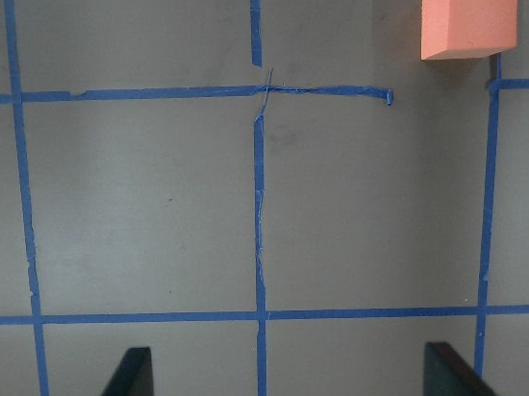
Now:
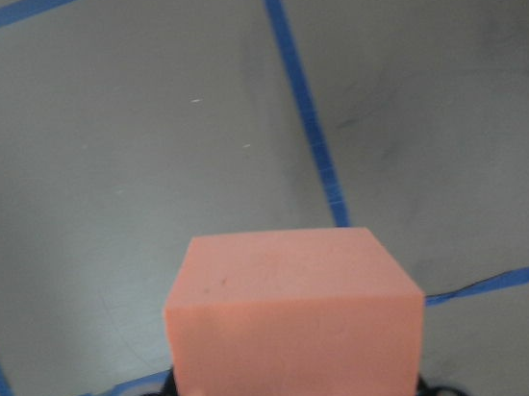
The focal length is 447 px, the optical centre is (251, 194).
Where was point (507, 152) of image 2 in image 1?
[362, 11]
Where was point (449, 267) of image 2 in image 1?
[312, 74]
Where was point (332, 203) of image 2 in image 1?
[253, 12]
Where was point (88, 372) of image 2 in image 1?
[74, 79]
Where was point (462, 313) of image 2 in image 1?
[312, 107]
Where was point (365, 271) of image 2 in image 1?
out of view
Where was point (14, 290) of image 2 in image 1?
[44, 11]
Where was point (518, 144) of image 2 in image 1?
[370, 8]
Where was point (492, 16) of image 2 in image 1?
out of view
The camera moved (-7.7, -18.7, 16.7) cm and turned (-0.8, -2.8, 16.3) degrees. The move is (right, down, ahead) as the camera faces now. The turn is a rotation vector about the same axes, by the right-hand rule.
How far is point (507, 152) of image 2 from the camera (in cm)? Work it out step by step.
Same point in image 1: (362, 11)
Lens distortion: small
With the camera's turn undone = (362, 11) rotated by (0.8, 2.8, -16.3) degrees = (328, -26)
Shift in x = 328 - 507 = -179 px
Pixels from centre = 328 - 251 = 77 px
Depth = (focal length × move right - pixels from centre × move ahead) / shift = (447 × (-7.7) - 77 × 16.7) / (-179) = (-3441.9 - 1285.9) / (-179) = -4727.8 / (-179) = 26.4 cm
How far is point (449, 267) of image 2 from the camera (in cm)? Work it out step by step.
Same point in image 1: (312, 74)
Lens distortion: small
With the camera's turn undone = (312, 74) rotated by (0.8, 2.8, -16.3) degrees = (297, 51)
Shift in y = 51 - 267 = -216 px
Pixels from centre = 51 - 194 = -143 px
Depth = (focal length × move down - pixels from centre × move ahead) / shift = (447 × (-18.7) - (-143) × 16.7) / (-216) = (-8358.9 - (-2388.1)) / (-216) = -5970.8 / (-216) = 27.6 cm
